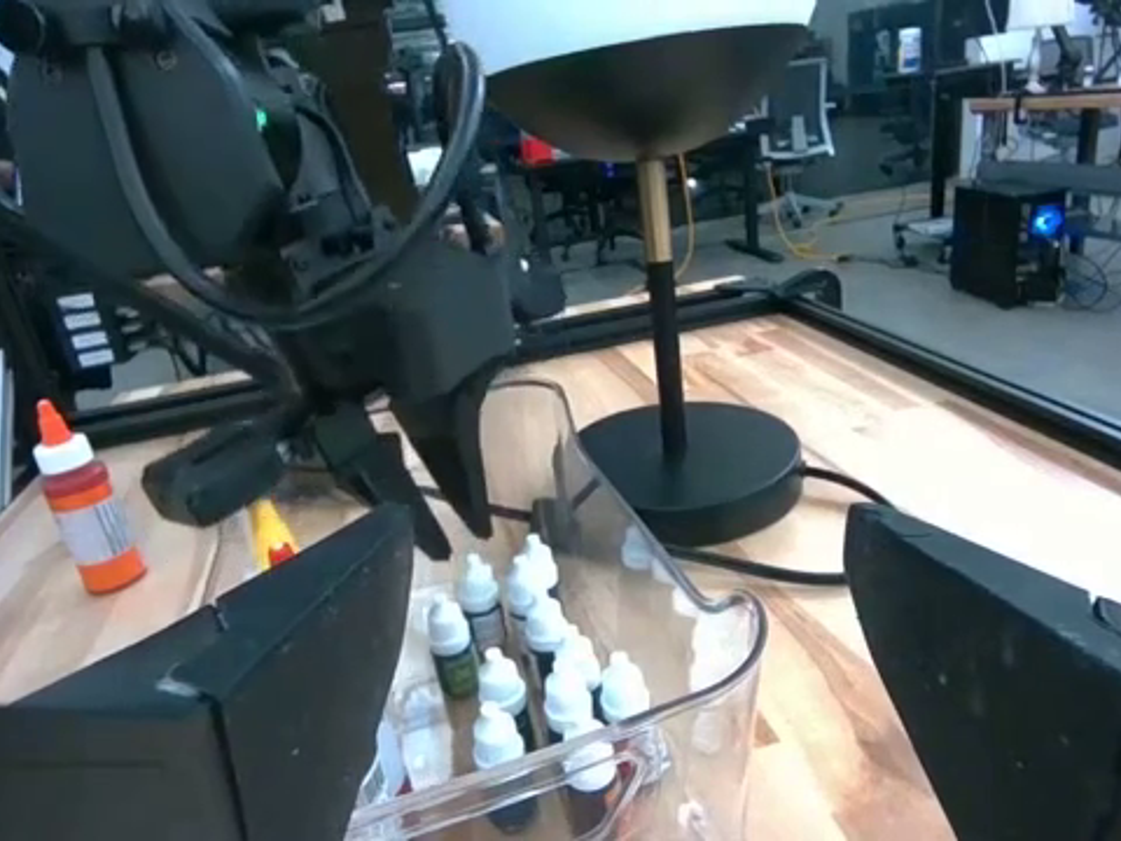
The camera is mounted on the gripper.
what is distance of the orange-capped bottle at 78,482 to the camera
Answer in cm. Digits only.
43.7

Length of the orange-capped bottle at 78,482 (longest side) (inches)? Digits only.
4.8

